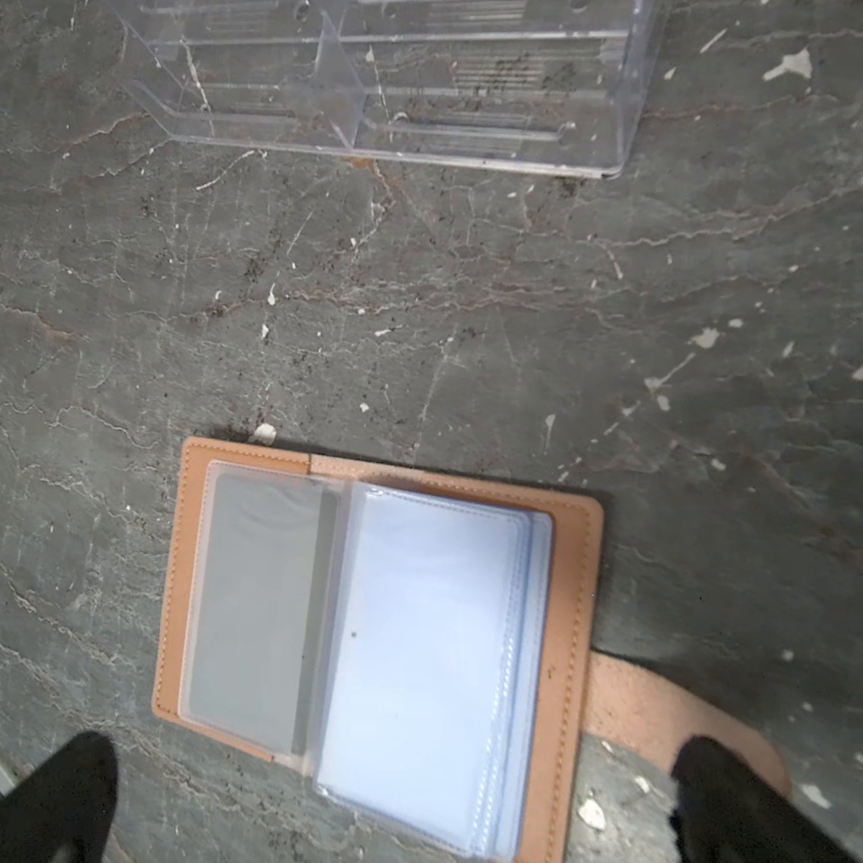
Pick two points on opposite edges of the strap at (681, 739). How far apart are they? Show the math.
Physical size ≈ 2.1 cm
Edges: (667, 769), (702, 699)
Size in the image = √((702 - 667)² + (769 - 699)²) = 78 px
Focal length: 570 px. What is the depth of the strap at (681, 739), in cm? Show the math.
Depth = focal length × physical size / size in the image = 570 × 2.1 / 78 = 15.3 cm
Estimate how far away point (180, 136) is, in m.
0.257
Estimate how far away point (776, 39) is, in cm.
15.9
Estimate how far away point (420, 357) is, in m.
0.198
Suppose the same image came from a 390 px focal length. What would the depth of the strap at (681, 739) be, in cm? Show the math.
Depth = focal length × physical size / size in the image = 390 × 2.1 / 78 = 10.5 cm
